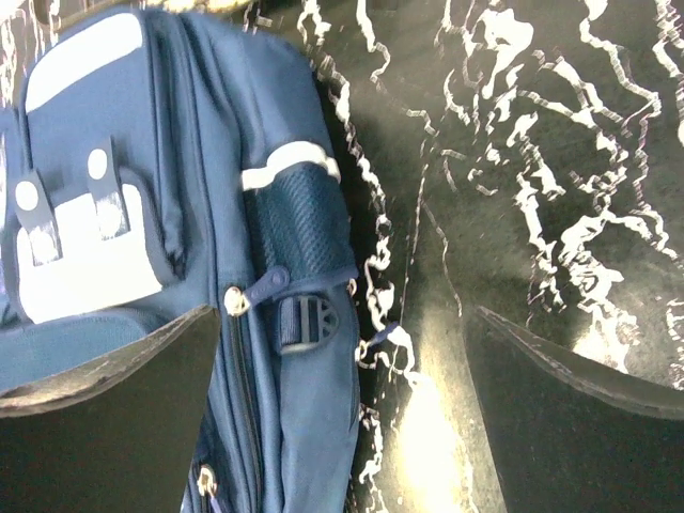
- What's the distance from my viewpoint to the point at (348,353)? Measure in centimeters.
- 25.4 cm.
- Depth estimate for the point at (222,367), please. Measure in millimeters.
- 221 mm.
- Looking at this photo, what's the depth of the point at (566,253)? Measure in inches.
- 10.2 in.
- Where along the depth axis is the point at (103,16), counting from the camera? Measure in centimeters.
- 26.7 cm.
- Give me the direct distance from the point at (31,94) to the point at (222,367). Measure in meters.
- 0.241 m.
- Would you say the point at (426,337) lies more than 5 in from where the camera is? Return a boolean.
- True
